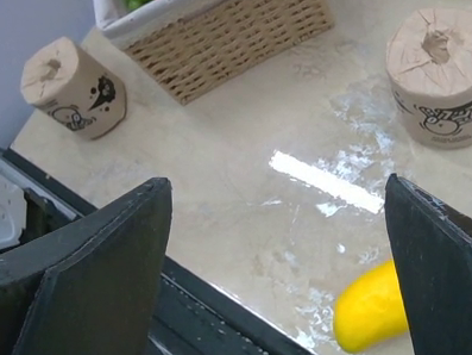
I'm aiming for the yellow mango at column 370, row 313: left or right from here? Right
How far away does the tan printed roll at column 444, row 51 sit from the point where this was shot? Answer in inches. Roughly is fine. 17 in
How close are the fingertips to the wicker fruit basket at column 256, row 4, distance-wise? Answer in inches. Roughly is fine. 17 in
Do you need to move left to be aligned with the tan printed roll at column 444, row 51? (Y/N) N
